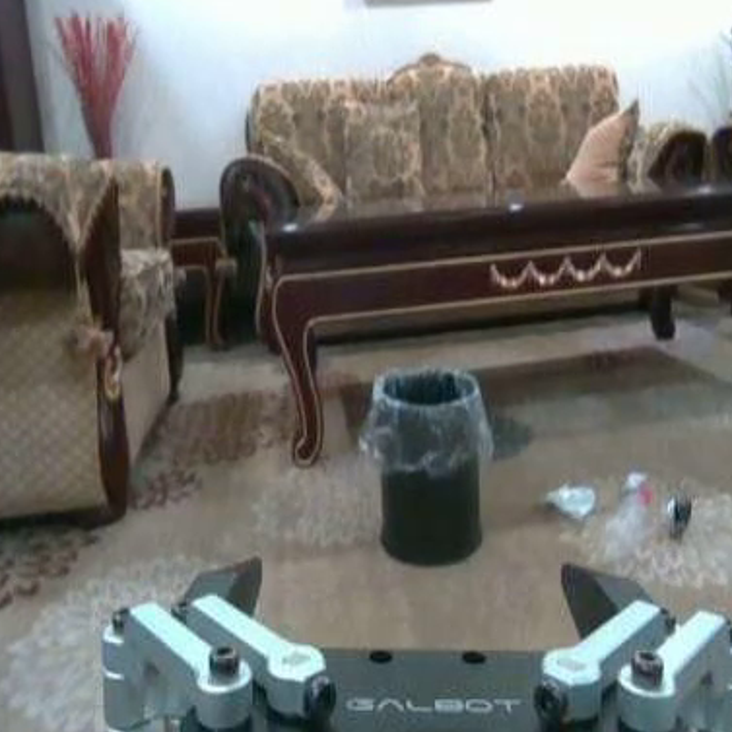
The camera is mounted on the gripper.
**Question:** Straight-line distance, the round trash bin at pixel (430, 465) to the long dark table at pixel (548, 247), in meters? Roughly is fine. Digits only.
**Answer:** 0.75

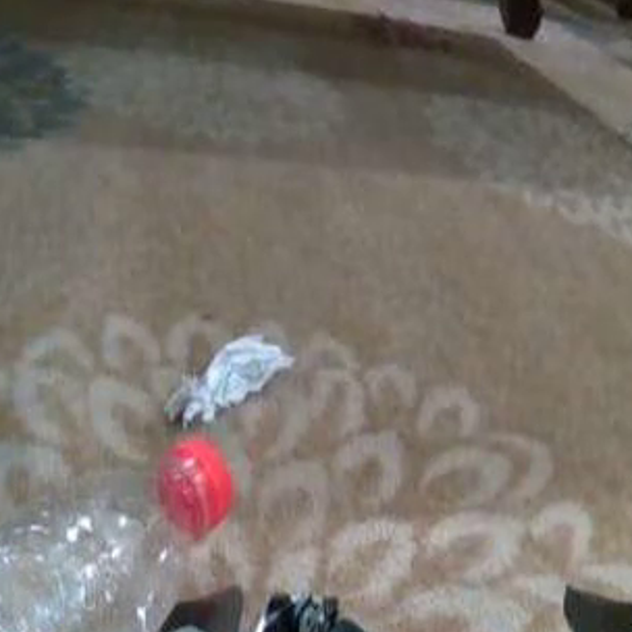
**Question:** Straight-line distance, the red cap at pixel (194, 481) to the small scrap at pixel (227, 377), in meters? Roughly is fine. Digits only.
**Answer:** 0.11

